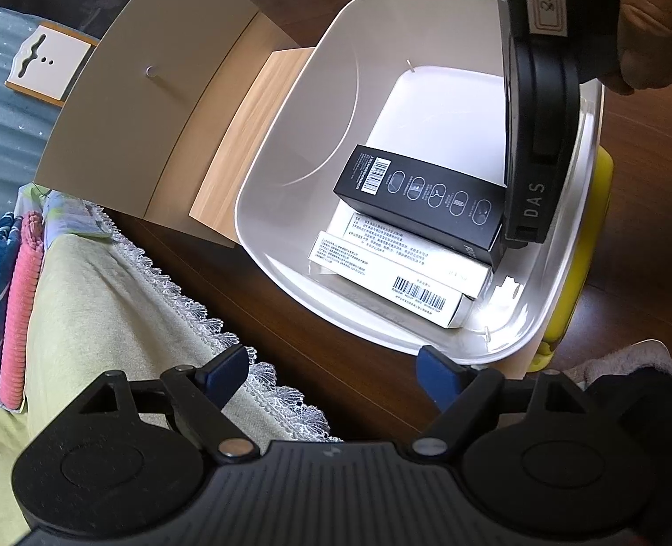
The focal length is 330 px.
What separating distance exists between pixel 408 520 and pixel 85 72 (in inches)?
20.25

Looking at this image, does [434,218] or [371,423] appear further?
[371,423]

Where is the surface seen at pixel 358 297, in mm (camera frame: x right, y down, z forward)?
(15, 16, 223)

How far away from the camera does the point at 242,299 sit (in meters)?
0.69

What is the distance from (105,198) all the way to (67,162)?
0.269 ft

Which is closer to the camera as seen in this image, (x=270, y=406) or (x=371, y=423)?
(x=270, y=406)

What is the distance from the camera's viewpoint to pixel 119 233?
0.81m

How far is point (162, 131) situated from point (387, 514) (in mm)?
508

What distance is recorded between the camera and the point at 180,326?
1.605 feet

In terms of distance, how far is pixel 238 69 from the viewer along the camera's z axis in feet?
1.47

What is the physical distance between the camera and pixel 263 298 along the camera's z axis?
25.58 inches

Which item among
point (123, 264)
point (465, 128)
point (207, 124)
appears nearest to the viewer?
point (465, 128)

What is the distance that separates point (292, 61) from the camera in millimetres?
440

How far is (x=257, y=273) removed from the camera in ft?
2.22

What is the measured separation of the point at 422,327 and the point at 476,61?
0.902ft

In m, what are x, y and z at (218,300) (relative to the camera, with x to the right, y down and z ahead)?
(-0.274, 0.063, 0.739)

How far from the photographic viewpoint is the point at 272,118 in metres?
0.43

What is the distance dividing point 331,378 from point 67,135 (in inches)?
21.45

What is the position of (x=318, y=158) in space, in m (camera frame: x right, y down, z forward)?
(-0.017, -0.107, 0.299)

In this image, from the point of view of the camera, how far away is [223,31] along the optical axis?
39.5 cm

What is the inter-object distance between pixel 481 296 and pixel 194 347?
0.39 m

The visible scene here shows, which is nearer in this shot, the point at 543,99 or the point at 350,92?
the point at 543,99

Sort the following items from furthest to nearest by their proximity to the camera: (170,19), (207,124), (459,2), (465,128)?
1. (207,124)
2. (170,19)
3. (465,128)
4. (459,2)
